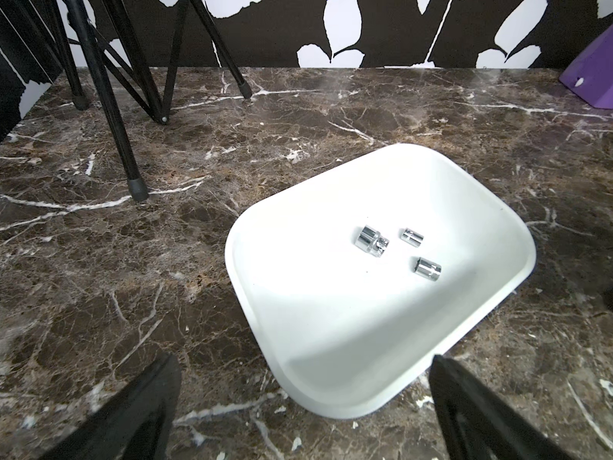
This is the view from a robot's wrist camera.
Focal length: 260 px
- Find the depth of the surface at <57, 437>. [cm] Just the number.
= 19
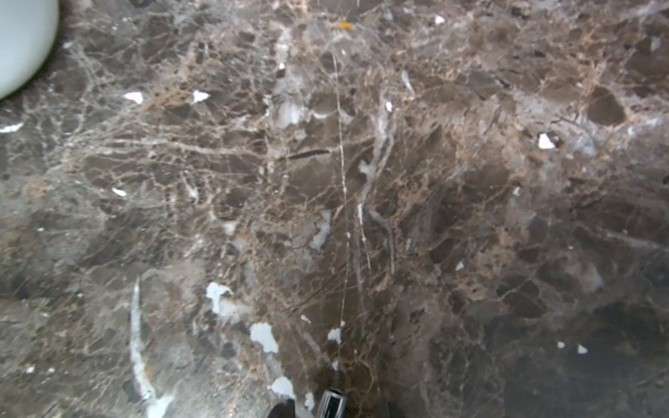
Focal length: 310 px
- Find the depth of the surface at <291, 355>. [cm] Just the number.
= 12
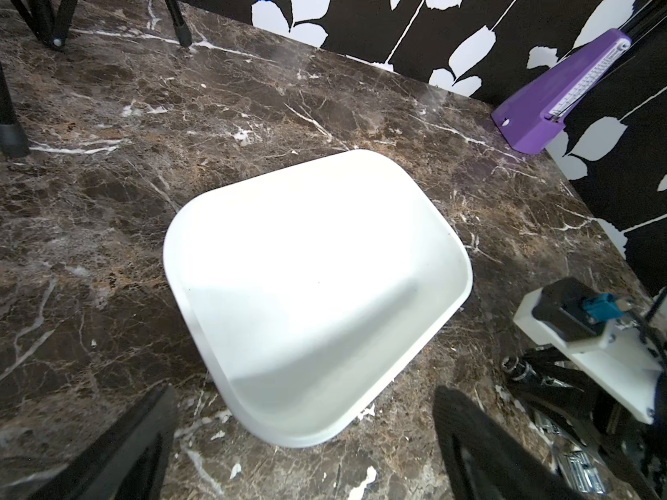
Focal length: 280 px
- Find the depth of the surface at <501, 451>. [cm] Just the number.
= 7
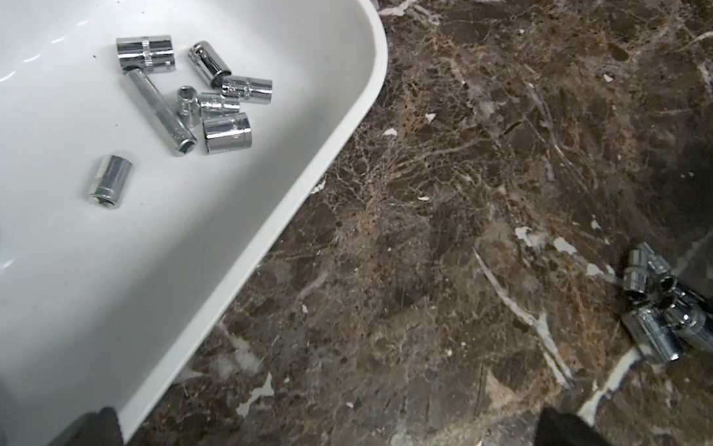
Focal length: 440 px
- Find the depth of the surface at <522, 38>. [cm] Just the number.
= 30
